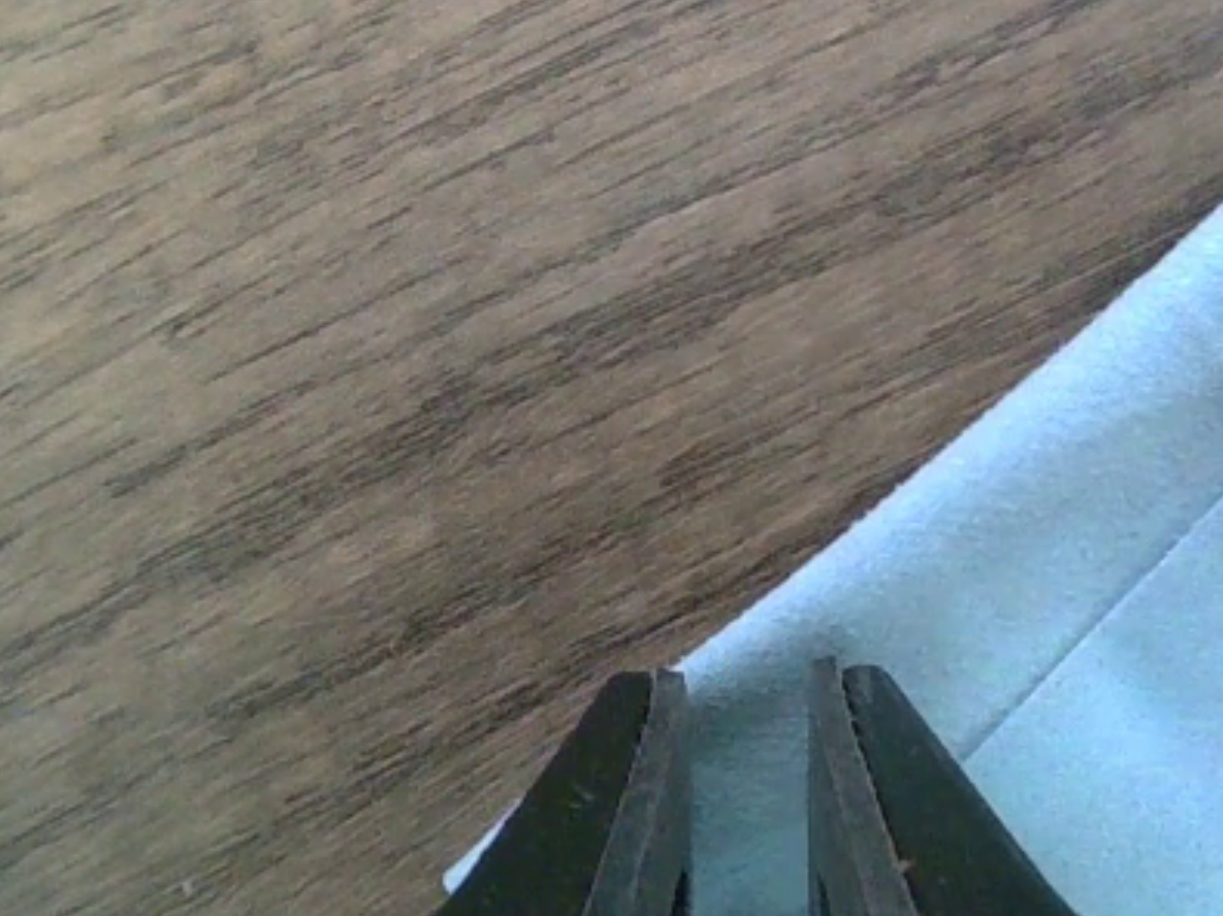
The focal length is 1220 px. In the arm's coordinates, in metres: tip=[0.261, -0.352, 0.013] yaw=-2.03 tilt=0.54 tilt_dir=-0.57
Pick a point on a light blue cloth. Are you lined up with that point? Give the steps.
Light blue cloth: pixel (1209, 598)
Spot straight below the gripper: (748, 732)
Error right in the image ~ 0.039 m
Error up in the image ~ 0.010 m
Image right, in the arm's axes = (cos(yaw), sin(yaw)) = (cos(-2.03), sin(-2.03)) = (-0.443, -0.896)
Image up, in the arm's axes = (-sin(yaw), cos(yaw)) = (0.896, -0.443)
Move = error right * image right + error up * image up = 0.039 * (-0.443, -0.896) + 0.010 * (0.896, -0.443) = (-0.008, -0.039) m
New position = tip + move = (0.261, -0.352) + (-0.008, -0.039) = (0.253, -0.391) m
Distance to move = sqrt((-0.008)**2 + (-0.039)**2) = 0.040 m
Lined up (within 0.02 m)? 0.040 >= 0.02, so no
